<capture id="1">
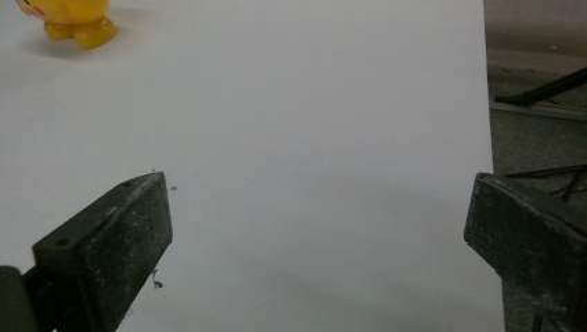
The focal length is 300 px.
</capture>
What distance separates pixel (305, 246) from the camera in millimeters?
134 mm
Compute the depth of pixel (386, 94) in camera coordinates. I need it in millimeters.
201 mm
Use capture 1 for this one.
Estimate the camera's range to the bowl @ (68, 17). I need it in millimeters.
283 mm
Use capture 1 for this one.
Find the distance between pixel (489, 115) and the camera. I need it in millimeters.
179 mm
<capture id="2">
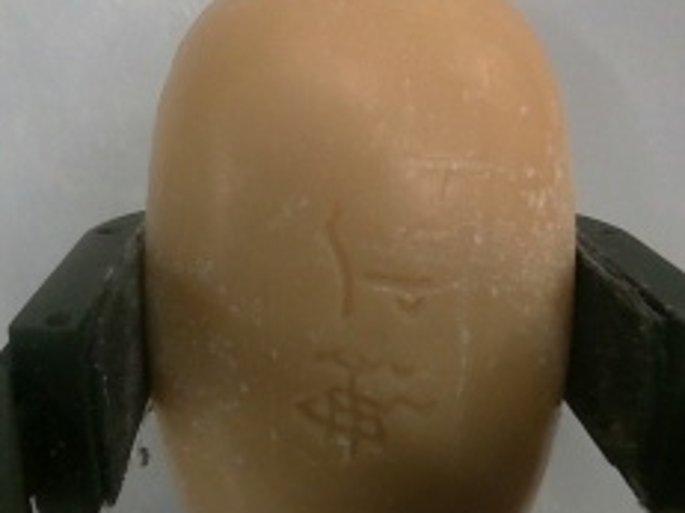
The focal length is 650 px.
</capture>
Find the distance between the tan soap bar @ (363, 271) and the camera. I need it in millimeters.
75 mm
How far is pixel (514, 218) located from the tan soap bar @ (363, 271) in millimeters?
20 mm
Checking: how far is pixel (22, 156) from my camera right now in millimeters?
111 mm
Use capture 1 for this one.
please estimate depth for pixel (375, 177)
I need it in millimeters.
156 mm
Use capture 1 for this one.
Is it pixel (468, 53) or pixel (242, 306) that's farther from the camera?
Pixel (468, 53)
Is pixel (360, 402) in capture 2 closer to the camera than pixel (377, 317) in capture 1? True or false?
True
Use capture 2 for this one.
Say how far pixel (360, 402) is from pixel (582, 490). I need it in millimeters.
72 mm
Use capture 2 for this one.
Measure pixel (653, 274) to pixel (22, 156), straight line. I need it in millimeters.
101 mm
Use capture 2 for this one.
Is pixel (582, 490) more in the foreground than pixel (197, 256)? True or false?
False
